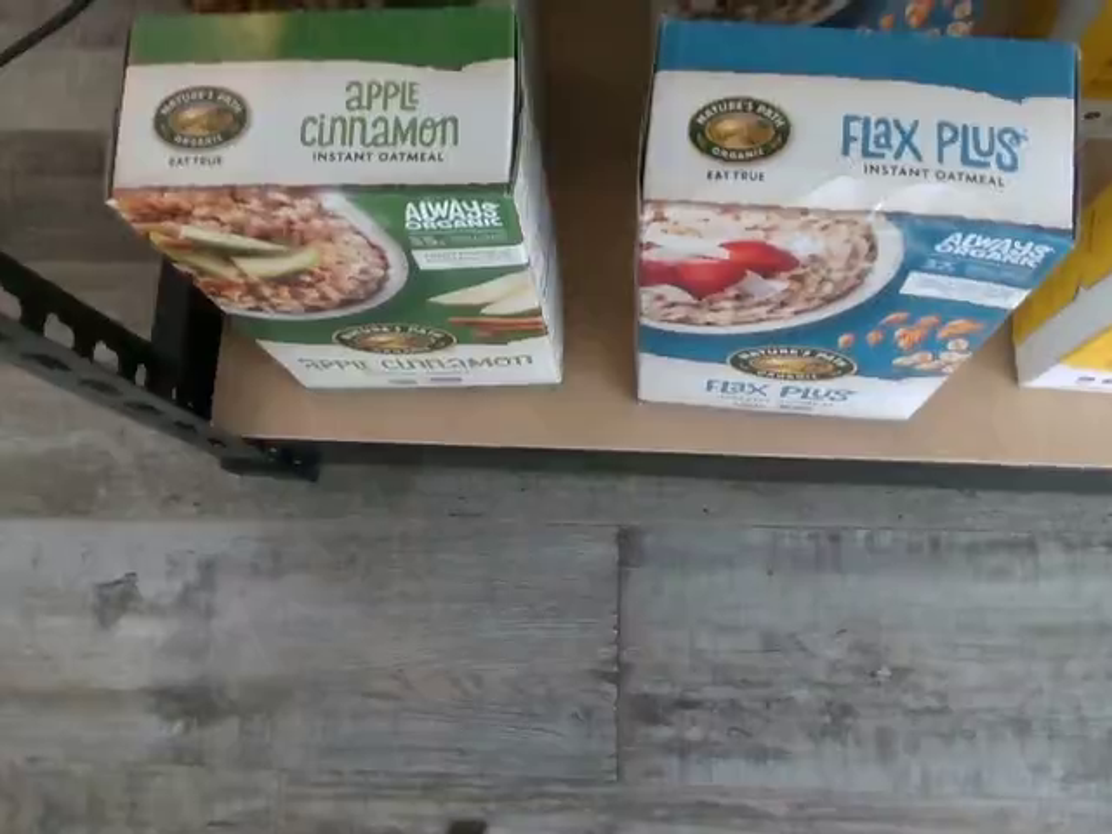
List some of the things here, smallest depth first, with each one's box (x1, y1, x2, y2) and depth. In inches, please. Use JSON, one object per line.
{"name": "blue oatmeal box", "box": [638, 19, 1077, 419], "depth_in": 12.0}
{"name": "green oatmeal box", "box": [109, 5, 561, 389], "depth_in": 12.3}

